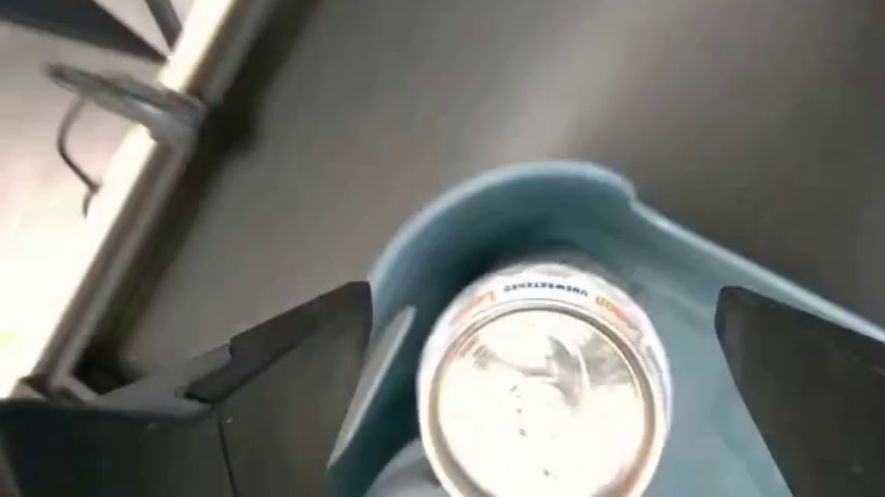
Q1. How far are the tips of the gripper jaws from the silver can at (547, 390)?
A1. roughly 17 millimeters

